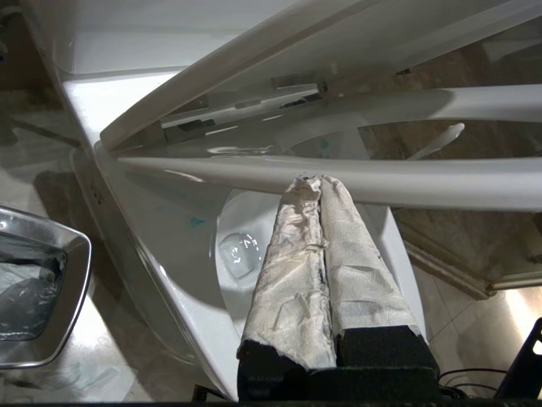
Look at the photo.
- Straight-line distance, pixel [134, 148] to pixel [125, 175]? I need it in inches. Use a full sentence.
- Measured in 3D, the distance from pixel [134, 148] to pixel [125, 175] is 1.2 in.
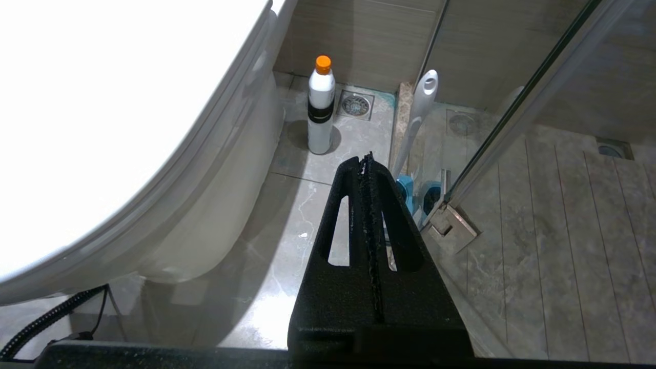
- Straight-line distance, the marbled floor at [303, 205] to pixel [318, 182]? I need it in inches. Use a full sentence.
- Measured in 3D, the distance from the marbled floor at [303, 205] to pixel [318, 182] is 2.8 in.
